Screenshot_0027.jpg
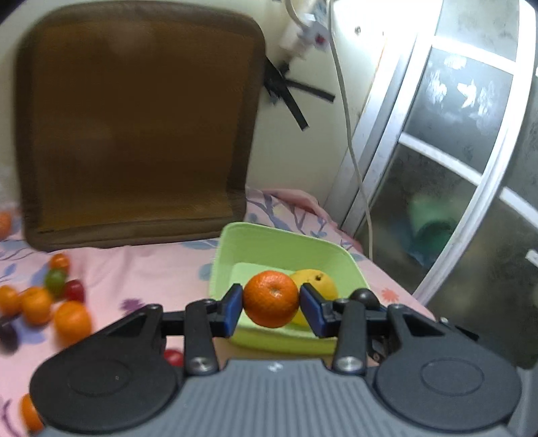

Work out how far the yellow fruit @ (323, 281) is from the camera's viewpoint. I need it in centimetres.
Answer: 24.6 cm
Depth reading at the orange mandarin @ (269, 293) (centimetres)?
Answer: 13.2 cm
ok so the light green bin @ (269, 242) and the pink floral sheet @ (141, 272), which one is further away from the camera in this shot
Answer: the light green bin
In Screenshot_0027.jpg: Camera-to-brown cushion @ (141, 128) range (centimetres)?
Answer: 29.1 cm
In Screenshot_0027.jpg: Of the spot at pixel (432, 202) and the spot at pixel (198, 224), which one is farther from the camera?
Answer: the spot at pixel (432, 202)
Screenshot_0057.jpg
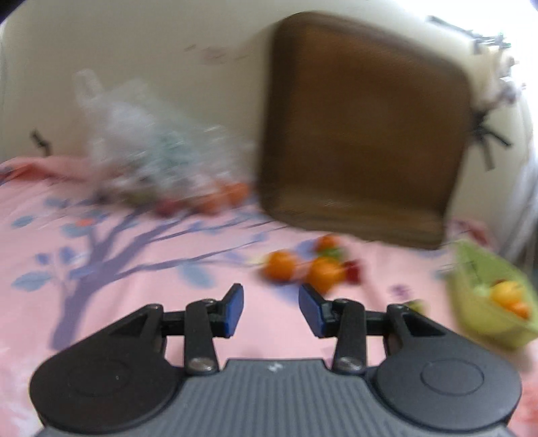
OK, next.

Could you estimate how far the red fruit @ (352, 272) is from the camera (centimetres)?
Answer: 25.9 cm
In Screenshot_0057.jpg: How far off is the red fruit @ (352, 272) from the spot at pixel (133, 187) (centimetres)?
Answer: 27.5 cm
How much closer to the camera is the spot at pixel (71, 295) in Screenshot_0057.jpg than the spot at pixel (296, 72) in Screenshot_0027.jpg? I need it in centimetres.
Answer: 23.0 cm
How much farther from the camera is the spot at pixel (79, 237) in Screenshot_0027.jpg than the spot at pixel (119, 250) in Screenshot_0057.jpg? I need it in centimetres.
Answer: 3.7 cm
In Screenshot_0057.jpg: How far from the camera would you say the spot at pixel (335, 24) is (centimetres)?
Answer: 25.9 cm
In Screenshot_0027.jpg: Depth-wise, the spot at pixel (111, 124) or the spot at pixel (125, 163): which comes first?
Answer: the spot at pixel (111, 124)
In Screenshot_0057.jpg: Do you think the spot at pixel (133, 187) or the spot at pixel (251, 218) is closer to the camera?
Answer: the spot at pixel (133, 187)
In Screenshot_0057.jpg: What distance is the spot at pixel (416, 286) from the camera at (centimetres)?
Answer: 27.7 cm
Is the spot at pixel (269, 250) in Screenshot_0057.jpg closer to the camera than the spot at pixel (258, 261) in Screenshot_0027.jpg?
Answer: yes
